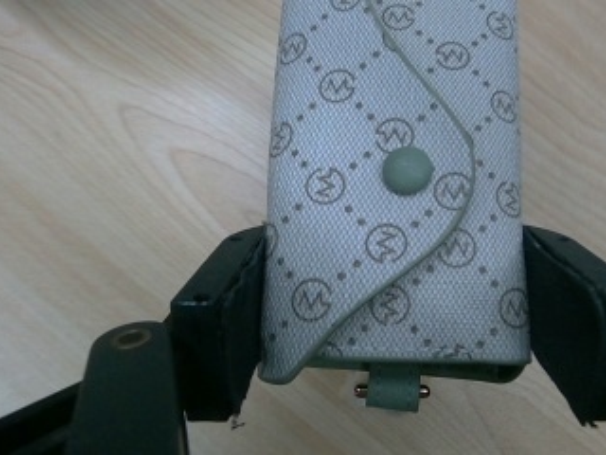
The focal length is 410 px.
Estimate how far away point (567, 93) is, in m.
0.189
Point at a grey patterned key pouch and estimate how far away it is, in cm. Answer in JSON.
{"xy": [396, 298], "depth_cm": 8.0}
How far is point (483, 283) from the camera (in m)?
0.081
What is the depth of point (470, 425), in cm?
15.5
